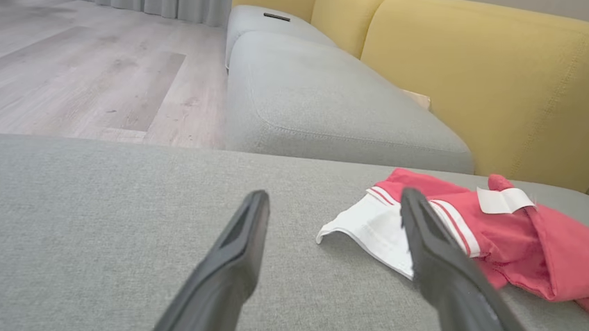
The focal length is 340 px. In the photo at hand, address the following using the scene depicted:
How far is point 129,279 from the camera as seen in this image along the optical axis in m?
0.242

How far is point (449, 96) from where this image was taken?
38.19 inches

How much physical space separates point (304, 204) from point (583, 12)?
1.097 meters

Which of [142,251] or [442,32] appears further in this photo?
[442,32]

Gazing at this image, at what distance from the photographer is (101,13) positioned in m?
2.930

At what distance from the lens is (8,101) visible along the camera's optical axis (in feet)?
4.109

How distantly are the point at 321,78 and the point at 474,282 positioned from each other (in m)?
0.913

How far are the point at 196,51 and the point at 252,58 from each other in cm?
152.7

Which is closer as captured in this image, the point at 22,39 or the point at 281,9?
the point at 22,39

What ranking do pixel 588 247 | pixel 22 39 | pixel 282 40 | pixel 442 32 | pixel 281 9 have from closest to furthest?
pixel 588 247
pixel 442 32
pixel 282 40
pixel 22 39
pixel 281 9

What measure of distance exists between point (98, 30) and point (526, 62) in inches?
102.56

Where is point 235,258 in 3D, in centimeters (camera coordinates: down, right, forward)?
(2.2, -1.4, 8.2)

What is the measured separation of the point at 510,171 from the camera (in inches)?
29.47

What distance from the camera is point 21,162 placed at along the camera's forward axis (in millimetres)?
354

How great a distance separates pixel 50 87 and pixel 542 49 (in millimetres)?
1691

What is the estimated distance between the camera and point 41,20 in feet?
7.716

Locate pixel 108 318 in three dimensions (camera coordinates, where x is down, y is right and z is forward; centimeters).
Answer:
(9.3, -11.3, 21.4)

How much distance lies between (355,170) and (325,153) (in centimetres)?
20.7

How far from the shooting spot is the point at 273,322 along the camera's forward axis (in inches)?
8.98

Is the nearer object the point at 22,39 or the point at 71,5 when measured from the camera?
the point at 22,39

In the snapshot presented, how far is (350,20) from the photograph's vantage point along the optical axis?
6.055 feet

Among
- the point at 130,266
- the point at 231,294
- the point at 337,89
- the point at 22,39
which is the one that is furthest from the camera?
the point at 22,39

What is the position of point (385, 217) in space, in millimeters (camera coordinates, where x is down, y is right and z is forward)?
(47, 82, 299)
